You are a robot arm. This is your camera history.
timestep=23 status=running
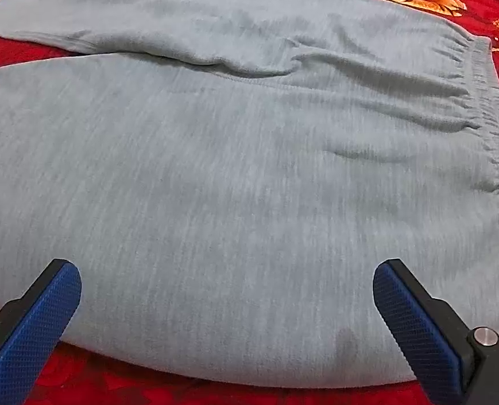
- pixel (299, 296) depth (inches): 6
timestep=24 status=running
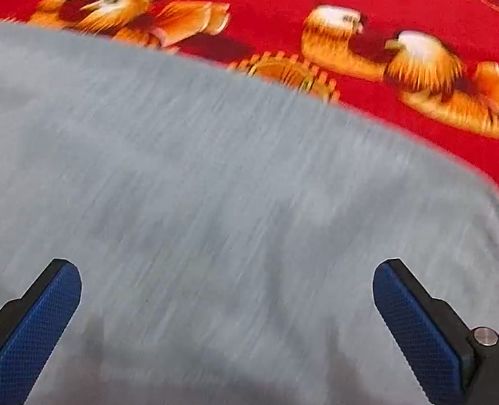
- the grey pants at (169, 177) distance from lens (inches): 7
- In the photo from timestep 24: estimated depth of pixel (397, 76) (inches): 9
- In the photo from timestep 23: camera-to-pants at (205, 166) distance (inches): 7
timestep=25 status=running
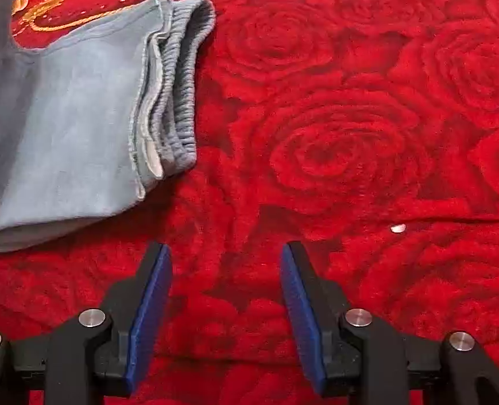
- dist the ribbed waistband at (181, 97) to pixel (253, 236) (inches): 3
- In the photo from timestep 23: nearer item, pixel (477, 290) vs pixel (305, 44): pixel (477, 290)
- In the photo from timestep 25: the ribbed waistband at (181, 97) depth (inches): 7
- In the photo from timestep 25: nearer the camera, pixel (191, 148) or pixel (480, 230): pixel (480, 230)
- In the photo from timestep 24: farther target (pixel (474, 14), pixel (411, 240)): pixel (474, 14)
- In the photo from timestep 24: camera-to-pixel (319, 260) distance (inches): 6
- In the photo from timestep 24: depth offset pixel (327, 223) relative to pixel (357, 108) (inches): -2
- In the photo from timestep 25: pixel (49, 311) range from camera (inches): 6
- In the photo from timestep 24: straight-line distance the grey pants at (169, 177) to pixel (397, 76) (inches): 7
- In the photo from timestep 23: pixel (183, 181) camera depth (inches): 7
